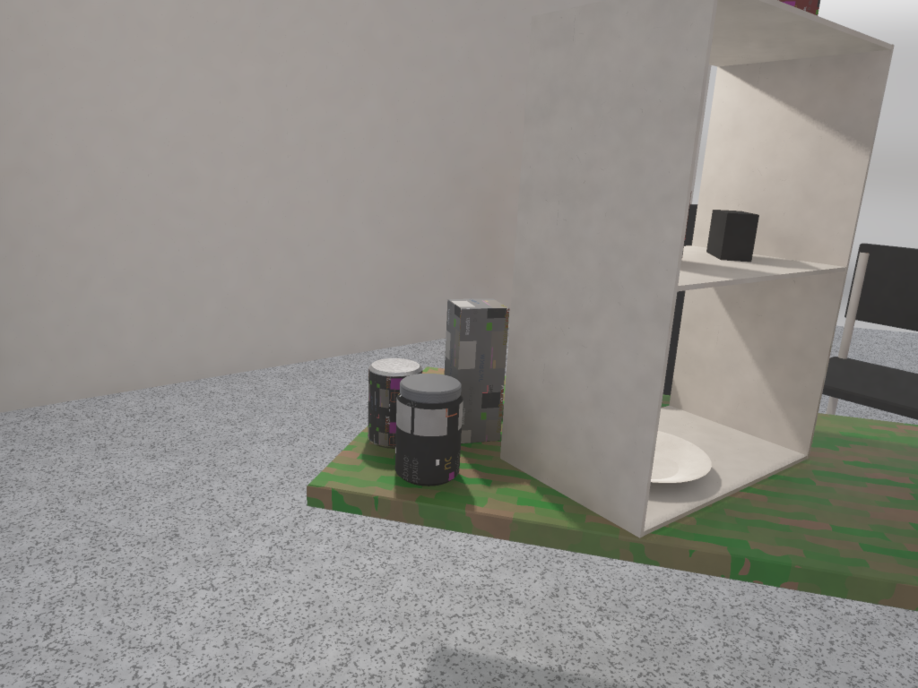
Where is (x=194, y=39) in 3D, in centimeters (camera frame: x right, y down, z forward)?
(-110.7, -127.6, 271.5)

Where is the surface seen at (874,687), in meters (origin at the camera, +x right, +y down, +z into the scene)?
(0.884, 0.731, 1.378)

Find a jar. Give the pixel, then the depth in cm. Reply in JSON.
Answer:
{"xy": [428, 429], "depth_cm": 76.5}

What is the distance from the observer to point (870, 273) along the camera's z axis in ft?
6.971

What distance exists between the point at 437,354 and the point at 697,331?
2.683 meters

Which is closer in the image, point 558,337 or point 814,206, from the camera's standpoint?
point 558,337

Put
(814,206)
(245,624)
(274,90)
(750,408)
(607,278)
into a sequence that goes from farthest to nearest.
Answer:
1. (274,90)
2. (245,624)
3. (750,408)
4. (814,206)
5. (607,278)

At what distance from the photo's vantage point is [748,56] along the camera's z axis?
87.4 centimetres

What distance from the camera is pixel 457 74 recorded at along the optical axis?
3.632 m

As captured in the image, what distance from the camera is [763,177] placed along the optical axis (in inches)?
36.45

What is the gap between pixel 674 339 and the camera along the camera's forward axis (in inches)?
116.72

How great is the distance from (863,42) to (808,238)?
0.246m

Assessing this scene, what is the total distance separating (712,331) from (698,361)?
56mm

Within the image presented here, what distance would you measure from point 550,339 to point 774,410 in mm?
412

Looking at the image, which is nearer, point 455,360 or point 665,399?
point 455,360

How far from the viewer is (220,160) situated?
2.894m

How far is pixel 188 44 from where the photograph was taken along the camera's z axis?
106.41 inches

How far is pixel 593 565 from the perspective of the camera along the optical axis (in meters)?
1.758
